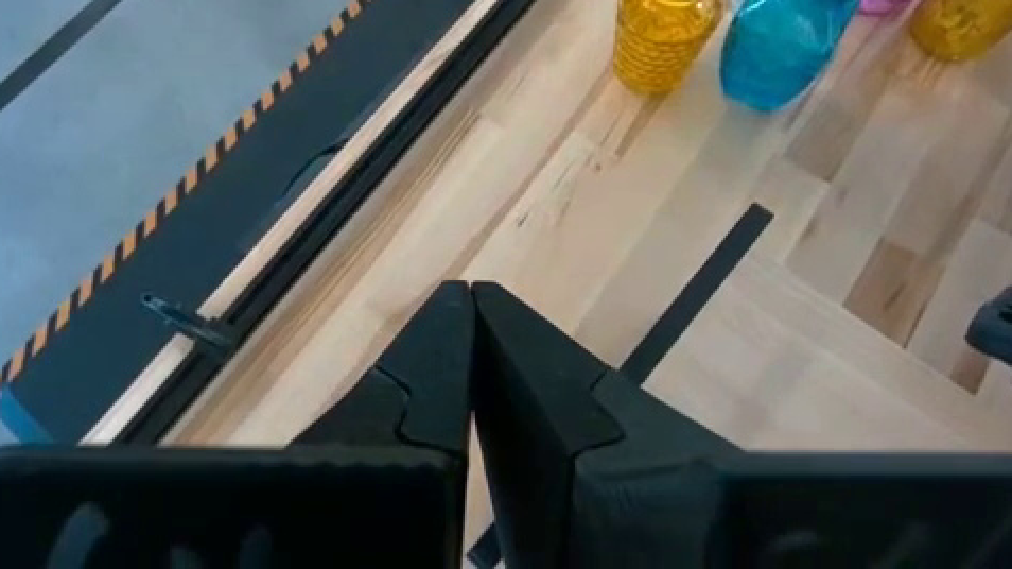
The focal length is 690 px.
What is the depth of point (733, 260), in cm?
30.4
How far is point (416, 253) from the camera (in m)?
0.51
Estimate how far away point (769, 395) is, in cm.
30.6
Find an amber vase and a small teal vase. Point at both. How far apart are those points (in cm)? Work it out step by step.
Amber vase: at (671, 3), depth ~ 47.2 cm
Small teal vase: at (798, 9), depth ~ 44.4 cm
Offset across the image ~ 7.4 cm
Depth offset = 47.2 - 44.4 = 2.8 cm
Distance = sqrt(offset across the image**2 + depth offset**2) = sqrt(7.4**2 + 2.8**2) = 7.9 cm
